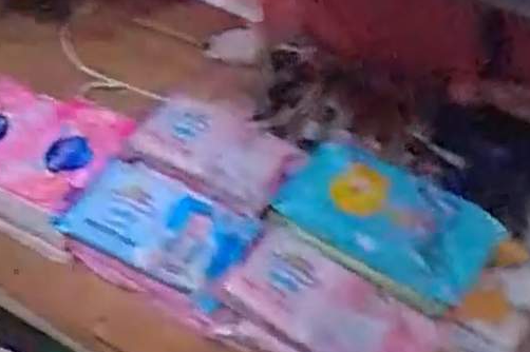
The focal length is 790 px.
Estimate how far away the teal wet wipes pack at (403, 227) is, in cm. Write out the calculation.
Endpoints: (293, 167), (480, 275)
Actual size ≈ 20.3 cm
Apparent size = √((480 − 293)² + (275 − 167)²) = 216 px
Depth = focal length × actual size / apparent size = 790 × 20.3 / 216 = 74.2 cm
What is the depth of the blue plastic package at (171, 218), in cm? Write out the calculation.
Endpoints: (85, 189), (234, 265)
Actual size ≈ 16.7 cm
Apparent size = √((234 − 85)² + (265 − 189)²) = 167 px
Depth = focal length × actual size / apparent size = 790 × 16.7 / 167 = 79.0 cm
